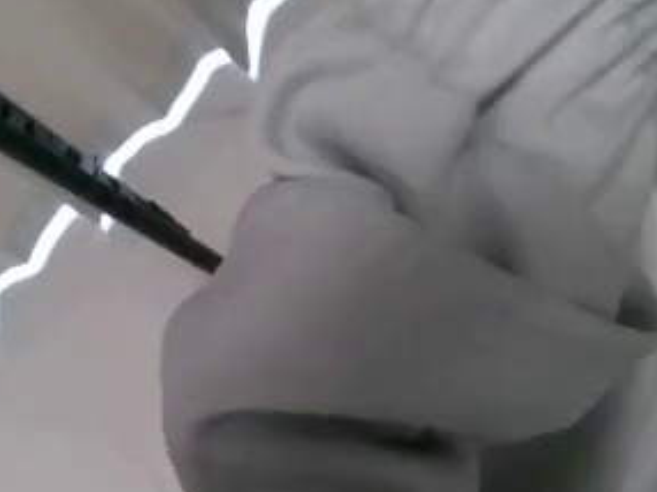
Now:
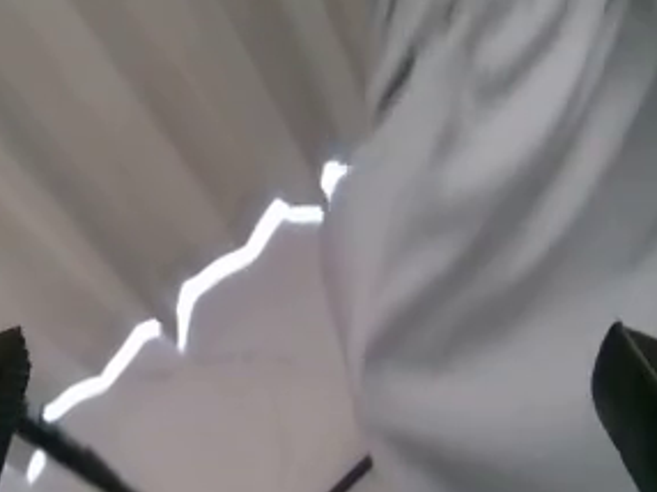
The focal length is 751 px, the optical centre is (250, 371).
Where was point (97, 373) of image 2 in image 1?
[163, 114]
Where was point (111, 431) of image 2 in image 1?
[178, 183]
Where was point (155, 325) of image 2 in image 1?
[222, 55]
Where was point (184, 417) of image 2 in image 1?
[258, 159]
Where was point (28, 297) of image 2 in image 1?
[80, 27]
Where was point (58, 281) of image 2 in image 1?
[111, 6]
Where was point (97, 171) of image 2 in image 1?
out of view
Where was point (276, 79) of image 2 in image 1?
out of view
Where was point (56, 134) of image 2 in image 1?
out of view
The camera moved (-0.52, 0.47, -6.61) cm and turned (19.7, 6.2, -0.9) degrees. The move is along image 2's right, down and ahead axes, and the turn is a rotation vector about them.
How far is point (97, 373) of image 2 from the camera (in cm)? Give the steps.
In image 1: (163, 114)
Lens distortion: small
Without the rotation = (163, 114) rotated by (-19.7, -6.2, 0.9) degrees = (88, 378)
Shift in x = 88 - 97 = -9 px, too small to triangulate
Depth by eye ≈ 156.0 cm
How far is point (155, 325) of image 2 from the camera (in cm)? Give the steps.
In image 1: (222, 55)
Lens distortion: small
Without the rotation = (222, 55) rotated by (-19.7, -6.2, 0.9) degrees = (147, 328)
Shift in x = 147 - 155 = -8 px, too small to triangulate
Depth by eye ≈ 152.5 cm
